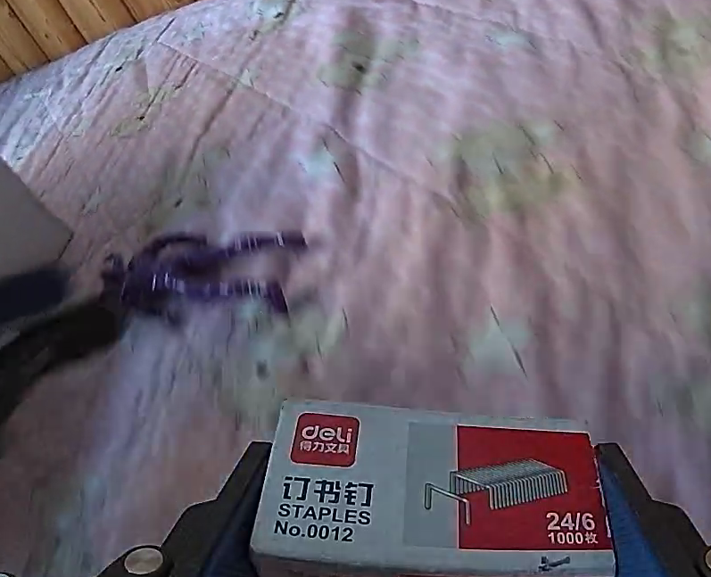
depth of the surface at column 181, row 159
I need it in centimetres. Leave out the unit. 32.4
Next: the surface at column 521, row 457 or the surface at column 146, row 410, which is closer to the camera? surface at column 521, row 457
Next: the surface at column 285, row 56 or the surface at column 707, row 362, which is closer to the camera? surface at column 707, row 362
Roughly how far is the surface at column 707, row 362 from the surface at column 263, row 328 in the actual scene? I need it in centimetres. Leave out the unit. 17.1
How much distance separates the camera from the surface at column 149, row 521? I need it in centimetres. Leave out the unit. 19.9
i need the depth for the surface at column 263, row 328
I need it in centimetres. Leave out the unit. 22.8
If you measured straight from the surface at column 146, row 410 to the surface at column 149, row 521 with a ruler, what would you get? I need it in centimetres. Leave out the unit. 5.0
